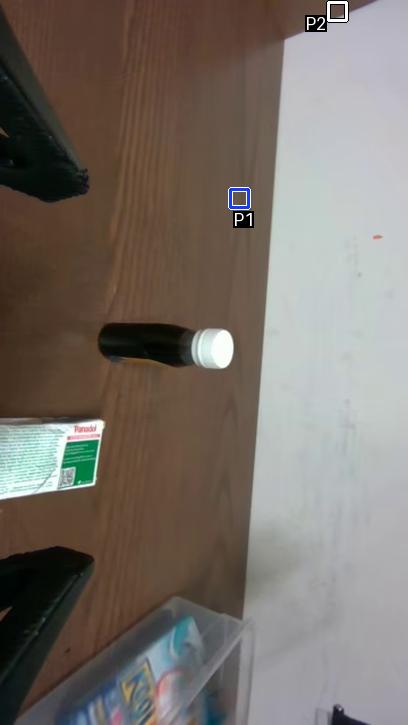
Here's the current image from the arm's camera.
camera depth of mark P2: 580 mm
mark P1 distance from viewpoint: 526 mm
